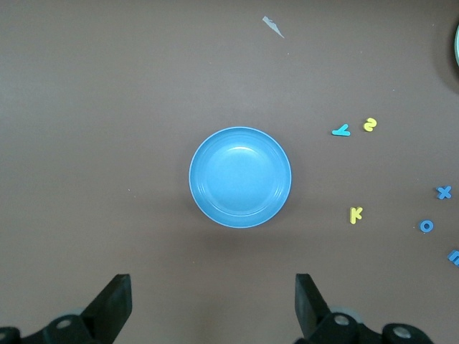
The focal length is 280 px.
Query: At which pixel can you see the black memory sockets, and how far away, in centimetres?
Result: Black memory sockets not found
Query: Where in the image do you see a blue plate, and how far from the camera (in centimetres)?
Result: (239, 178), 55.3 cm
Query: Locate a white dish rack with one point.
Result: Not in the image
